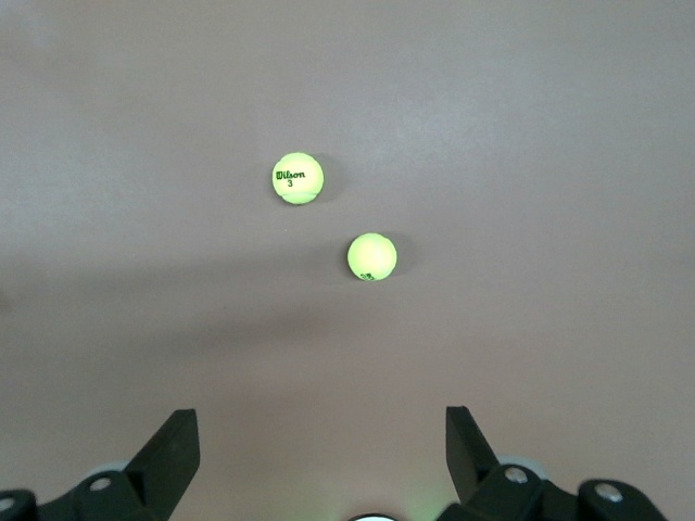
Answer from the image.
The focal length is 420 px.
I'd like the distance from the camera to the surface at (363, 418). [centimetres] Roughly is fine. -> About 67 centimetres.
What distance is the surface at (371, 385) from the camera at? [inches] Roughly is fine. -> Estimated at 26 inches.
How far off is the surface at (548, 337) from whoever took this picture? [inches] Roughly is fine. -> Somewhere near 25 inches.
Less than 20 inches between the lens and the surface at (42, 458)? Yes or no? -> No
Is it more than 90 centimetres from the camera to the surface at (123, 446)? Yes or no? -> No
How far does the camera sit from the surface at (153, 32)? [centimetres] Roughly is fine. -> The surface at (153, 32) sits about 57 centimetres away.
